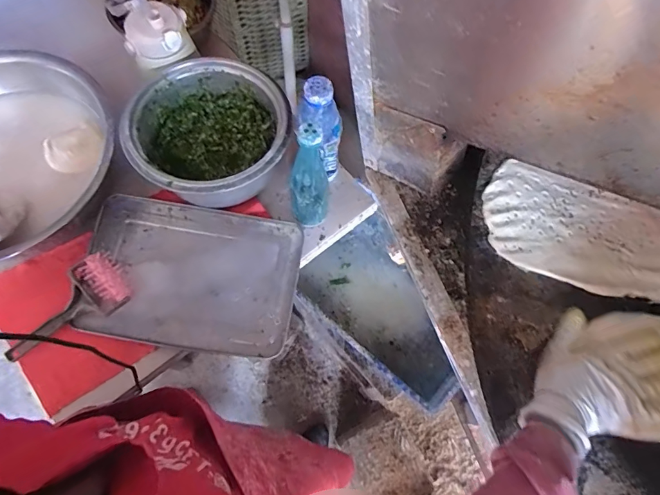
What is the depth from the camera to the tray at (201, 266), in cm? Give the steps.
Edge pixels: (88, 251), (296, 286)
Actual size across the view ≈ 34.2 cm
Size in the image = √((296 − 88)² + (286 − 251)²) = 211 px
Focal length ≈ 410 px
Distance = focal length × actual size ÷ size in the image = 410 × 34.2 ÷ 211 = 66.5 cm
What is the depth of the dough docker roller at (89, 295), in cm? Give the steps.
Edge pixels: (6, 356), (120, 266)
Actual size across the view ≈ 22.2 cm
Size in the image = √((120 − 6)² + (356 − 266)²) = 145 px
Distance = focal length × actual size ÷ size in the image = 410 × 22.2 ÷ 145 = 62.8 cm
